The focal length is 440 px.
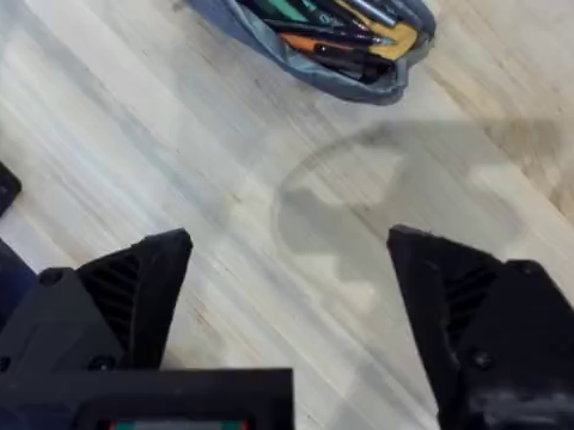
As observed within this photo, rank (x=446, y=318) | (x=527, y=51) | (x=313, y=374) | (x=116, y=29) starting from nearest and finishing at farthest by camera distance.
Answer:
(x=446, y=318) < (x=527, y=51) < (x=116, y=29) < (x=313, y=374)

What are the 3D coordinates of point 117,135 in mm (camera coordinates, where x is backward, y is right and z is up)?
(-454, -176, 83)

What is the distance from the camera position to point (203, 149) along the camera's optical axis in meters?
0.441

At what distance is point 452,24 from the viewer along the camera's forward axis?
0.377m

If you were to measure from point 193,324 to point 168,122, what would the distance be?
0.220 m

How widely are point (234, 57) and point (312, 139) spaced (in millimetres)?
107

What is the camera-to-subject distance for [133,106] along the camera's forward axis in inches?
17.49

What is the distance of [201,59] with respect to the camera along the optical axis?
1.384ft

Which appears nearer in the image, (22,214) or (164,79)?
(164,79)

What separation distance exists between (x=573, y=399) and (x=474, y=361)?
0.020 metres

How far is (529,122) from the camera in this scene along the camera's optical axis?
1.255 ft

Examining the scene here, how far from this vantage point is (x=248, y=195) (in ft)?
1.451

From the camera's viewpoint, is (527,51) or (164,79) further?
(164,79)

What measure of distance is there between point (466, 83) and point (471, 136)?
1.87 inches

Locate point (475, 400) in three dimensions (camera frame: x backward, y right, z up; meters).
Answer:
(-0.095, 0.041, -0.040)

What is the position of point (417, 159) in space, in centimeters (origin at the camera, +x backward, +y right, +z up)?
(-40.6, 12.1, 5.2)

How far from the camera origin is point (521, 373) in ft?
0.321

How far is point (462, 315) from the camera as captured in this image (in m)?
0.120

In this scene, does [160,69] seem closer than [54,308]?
No

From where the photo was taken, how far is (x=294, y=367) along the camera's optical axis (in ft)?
1.552

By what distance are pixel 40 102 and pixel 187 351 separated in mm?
314

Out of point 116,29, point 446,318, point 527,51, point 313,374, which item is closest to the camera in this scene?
point 446,318

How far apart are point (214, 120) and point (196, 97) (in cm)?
2.8
